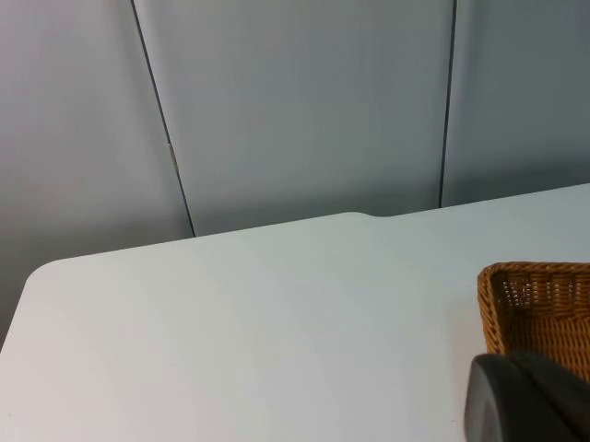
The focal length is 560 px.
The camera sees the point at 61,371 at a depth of 650 mm.
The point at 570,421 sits 92 mm from the camera.
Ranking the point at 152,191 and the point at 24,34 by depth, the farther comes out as the point at 152,191.
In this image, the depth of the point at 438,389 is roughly 580 mm.
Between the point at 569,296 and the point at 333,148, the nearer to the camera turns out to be the point at 569,296.
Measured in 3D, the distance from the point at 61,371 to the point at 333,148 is 481 mm.
